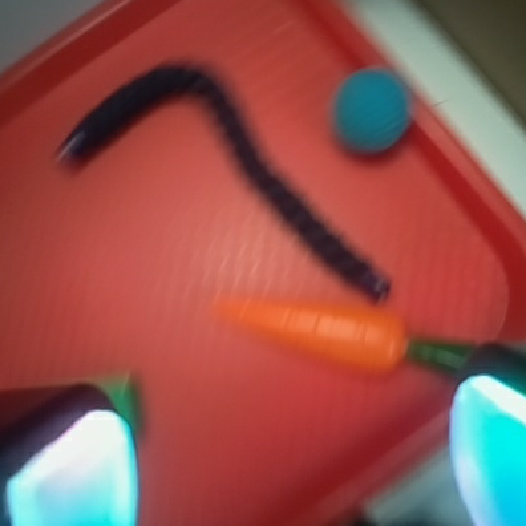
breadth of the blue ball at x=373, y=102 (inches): 1.5
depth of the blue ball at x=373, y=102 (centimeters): 21.4
